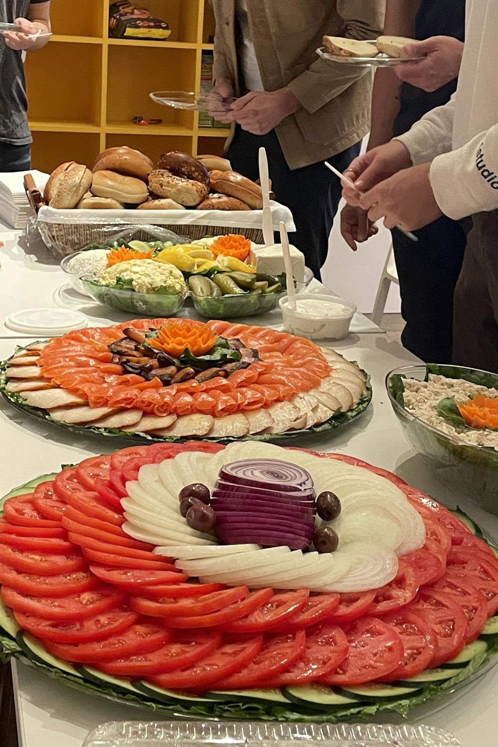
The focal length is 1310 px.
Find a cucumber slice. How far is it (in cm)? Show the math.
Pixel: (250, 696)
Opposite edges: (207, 694), (290, 700)
Span in the image = √((290 - 207)² + (700 - 694)²) = 83 px
True span ≈ 5.4 cm
Distance from the camera = focal length · true span / span in the image = 1310 · 5.4 / 83 = 85.2 cm
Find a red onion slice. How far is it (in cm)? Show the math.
Pixel: (267, 474)
Opposite edges: (219, 470), (312, 479)
Span in the image = √((312 - 219)² + (479 - 470)²) = 93 px
True span ≈ 6.8 cm
Distance from the camera = focal length · true span / span in the image = 1310 · 6.8 / 93 = 95.8 cm
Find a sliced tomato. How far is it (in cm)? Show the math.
Pixel: (113, 645)
Opposite edges: (54, 655), (170, 634)
Span in the image = √((170 - 54)² + (655 - 634)²) = 118 px
True span ≈ 7.8 cm
Distance from the camera = focal length · true span / span in the image = 1310 · 7.8 / 118 = 86.6 cm
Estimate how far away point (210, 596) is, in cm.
88.5
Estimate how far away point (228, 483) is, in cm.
95.2
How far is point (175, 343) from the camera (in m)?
1.28
